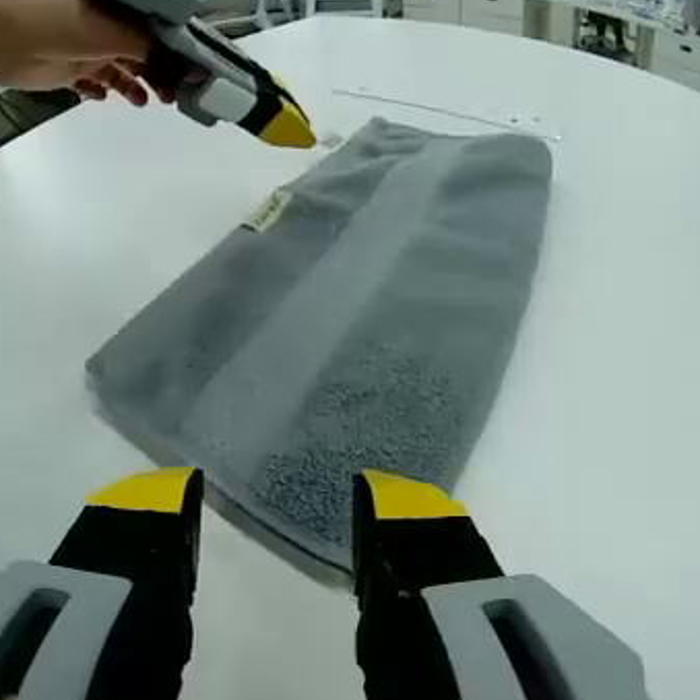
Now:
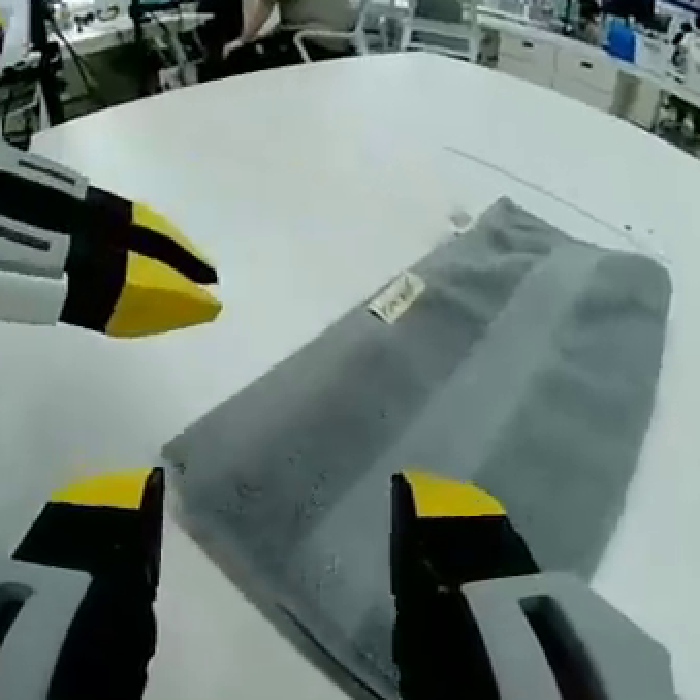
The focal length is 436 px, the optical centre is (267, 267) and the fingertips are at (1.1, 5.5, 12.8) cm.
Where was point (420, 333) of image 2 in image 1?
[289, 234]
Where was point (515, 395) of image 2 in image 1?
[384, 266]
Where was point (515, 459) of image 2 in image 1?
[387, 318]
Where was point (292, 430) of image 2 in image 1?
[184, 328]
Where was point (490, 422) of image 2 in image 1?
[360, 291]
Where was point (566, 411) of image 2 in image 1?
[441, 271]
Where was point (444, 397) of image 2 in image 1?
[314, 278]
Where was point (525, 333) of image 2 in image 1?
[392, 216]
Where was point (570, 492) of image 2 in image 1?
[453, 337]
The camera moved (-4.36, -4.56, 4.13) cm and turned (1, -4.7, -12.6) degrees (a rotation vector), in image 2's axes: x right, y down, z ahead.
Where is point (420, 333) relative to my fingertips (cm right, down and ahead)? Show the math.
In image 1: (289, 234)
Lens distortion: too large to triangulate
Depth ≈ 22.6 cm
Right of the camera ≈ 8.3 cm
Down from the camera ≈ 3.6 cm
Offset = (right, down, depth) − fingertips = (8.3, 3.6, 22.6) − (1.1, 5.5, 12.8) = (7.2, -1.9, 9.8) cm
Would the fingertips close on that exact spot? no
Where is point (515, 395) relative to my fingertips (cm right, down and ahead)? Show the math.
In image 1: (384, 266)
Lens distortion: too large to triangulate
Depth ≈ 18.8 cm
Right of the camera ≈ 12.5 cm
Down from the camera ≈ 6.5 cm
Offset = (right, down, depth) − fingertips = (12.5, 6.5, 18.8) − (1.1, 5.5, 12.8) = (11.4, 1.0, 6.0) cm
Would the fingertips close on that exact spot? no
